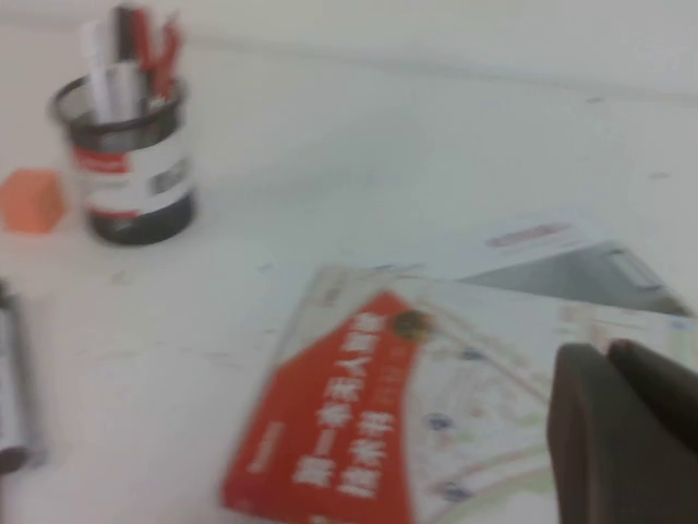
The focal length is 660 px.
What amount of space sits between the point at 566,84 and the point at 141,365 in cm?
55.7

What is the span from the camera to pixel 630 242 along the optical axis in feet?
1.636

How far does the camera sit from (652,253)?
488mm

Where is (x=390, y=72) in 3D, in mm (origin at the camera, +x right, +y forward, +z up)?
(59, 767, 229)

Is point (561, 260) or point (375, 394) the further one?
point (561, 260)

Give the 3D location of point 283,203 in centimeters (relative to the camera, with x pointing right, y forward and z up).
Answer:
(-4.8, 55.5, 5.6)

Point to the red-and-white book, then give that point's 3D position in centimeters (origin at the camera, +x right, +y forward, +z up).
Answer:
(361, 436), at (1.1, 34.1, -8.6)

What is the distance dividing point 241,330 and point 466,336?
0.146m

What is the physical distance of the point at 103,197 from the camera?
0.483 metres

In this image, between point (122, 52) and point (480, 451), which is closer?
point (480, 451)

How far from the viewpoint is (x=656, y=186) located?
1.842 ft

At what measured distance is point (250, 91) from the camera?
0.733 m

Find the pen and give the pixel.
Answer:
(166, 54)

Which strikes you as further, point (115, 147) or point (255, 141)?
point (255, 141)

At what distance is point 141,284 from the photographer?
0.475 meters

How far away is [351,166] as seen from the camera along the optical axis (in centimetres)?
60.0

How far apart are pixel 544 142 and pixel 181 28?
1.637ft

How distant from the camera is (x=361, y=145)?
63.2 centimetres

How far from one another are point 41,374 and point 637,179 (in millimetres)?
488
